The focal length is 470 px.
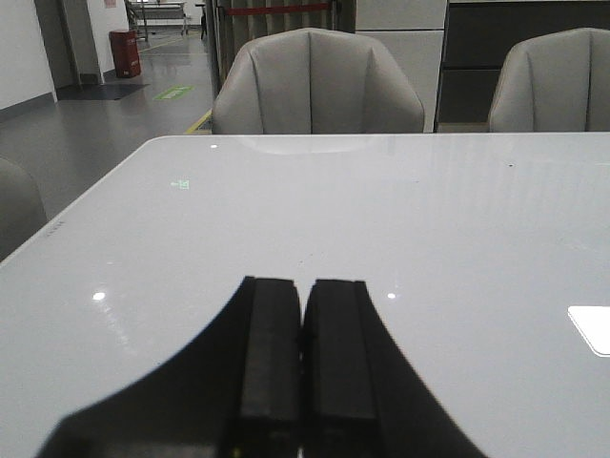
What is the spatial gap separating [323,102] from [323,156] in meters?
0.411

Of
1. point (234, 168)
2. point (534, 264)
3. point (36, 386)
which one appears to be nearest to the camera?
point (36, 386)

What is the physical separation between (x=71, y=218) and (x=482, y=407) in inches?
19.95

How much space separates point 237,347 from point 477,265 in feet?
1.383

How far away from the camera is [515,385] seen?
1.060 feet

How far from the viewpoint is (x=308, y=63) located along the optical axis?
45.49 inches

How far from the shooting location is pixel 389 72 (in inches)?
43.16

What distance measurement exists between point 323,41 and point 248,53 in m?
0.187

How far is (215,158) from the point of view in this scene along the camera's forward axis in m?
0.785

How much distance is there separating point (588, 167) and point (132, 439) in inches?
31.16

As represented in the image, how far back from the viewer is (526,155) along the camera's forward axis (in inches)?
30.03

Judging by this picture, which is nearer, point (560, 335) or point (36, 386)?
point (36, 386)

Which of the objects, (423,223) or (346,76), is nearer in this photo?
(423,223)

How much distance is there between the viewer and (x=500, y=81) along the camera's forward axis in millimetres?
1012

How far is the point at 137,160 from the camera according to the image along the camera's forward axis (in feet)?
2.568

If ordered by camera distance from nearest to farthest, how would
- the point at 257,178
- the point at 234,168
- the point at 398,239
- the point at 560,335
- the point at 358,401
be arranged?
the point at 358,401
the point at 560,335
the point at 398,239
the point at 257,178
the point at 234,168

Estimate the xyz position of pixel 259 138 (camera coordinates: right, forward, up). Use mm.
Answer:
(-87, 881, 130)

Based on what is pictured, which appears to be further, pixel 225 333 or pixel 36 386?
pixel 36 386

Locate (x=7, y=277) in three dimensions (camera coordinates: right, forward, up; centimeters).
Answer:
(-29.6, 46.6, -6.9)

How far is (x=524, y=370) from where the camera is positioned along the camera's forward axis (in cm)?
33.6

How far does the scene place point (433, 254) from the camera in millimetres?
487

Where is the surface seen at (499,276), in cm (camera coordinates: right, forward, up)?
(18.4, 44.6, -6.5)

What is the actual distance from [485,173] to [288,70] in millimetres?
609
